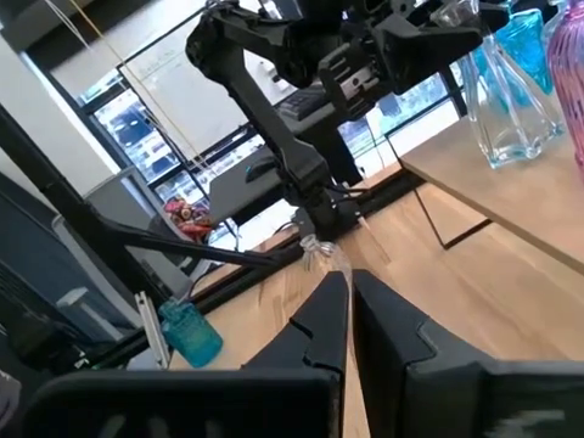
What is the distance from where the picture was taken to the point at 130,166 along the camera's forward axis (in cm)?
349.4

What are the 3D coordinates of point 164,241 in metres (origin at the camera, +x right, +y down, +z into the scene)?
(-0.232, 0.041, 0.731)

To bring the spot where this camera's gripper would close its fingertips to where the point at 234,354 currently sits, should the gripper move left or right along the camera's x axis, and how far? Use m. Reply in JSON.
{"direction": "left", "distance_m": 0.103}

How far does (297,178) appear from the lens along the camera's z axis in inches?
26.32

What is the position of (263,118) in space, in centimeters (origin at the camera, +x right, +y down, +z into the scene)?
(-4.6, -16.5, 65.4)

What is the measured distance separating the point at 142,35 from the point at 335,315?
3578 millimetres

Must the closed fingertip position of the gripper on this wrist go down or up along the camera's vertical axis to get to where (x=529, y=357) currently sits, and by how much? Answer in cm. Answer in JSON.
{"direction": "down", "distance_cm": 10.2}

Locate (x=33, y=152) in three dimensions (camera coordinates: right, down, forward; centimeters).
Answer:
(-41.6, -10.7, 64.9)

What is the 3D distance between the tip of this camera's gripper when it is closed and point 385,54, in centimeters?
25.9

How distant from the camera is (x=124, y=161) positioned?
11.437ft

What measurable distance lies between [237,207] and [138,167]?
2748 mm

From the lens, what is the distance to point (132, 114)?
3.353 meters

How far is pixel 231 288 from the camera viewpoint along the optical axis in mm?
775

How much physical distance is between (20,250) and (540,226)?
3310mm

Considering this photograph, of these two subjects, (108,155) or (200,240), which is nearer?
(200,240)

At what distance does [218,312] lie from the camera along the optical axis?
2.484 feet

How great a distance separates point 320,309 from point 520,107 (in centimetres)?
29.6

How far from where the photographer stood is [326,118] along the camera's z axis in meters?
1.066

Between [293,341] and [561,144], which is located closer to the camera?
[293,341]

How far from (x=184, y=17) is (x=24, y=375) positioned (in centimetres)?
297.2

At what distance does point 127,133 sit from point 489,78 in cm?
353.8

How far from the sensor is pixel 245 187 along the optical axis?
121.8 cm

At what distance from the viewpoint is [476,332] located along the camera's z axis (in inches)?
15.16

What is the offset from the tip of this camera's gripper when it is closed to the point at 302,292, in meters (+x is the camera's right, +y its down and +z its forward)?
(0.002, 0.101, 0.532)

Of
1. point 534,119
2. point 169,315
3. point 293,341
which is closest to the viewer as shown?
point 293,341

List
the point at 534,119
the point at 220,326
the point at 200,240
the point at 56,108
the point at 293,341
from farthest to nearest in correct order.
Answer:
the point at 56,108, the point at 200,240, the point at 220,326, the point at 534,119, the point at 293,341

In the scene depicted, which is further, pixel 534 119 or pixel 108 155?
pixel 108 155
